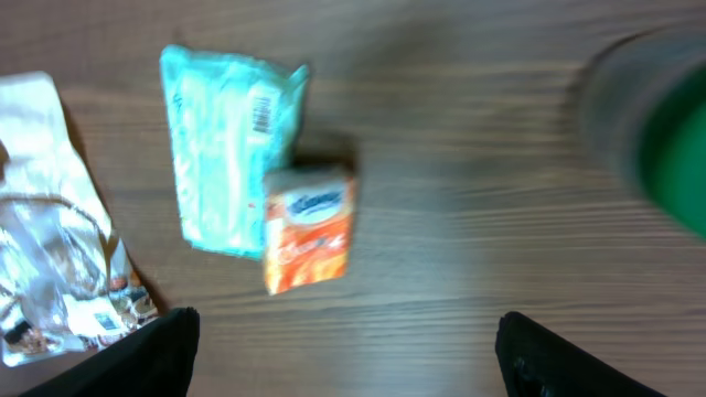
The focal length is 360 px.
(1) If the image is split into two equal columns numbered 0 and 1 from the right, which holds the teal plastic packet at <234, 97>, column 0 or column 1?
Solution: column 1
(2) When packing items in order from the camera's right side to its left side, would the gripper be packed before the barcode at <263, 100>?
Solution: yes
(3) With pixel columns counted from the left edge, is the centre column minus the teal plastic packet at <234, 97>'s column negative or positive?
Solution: positive
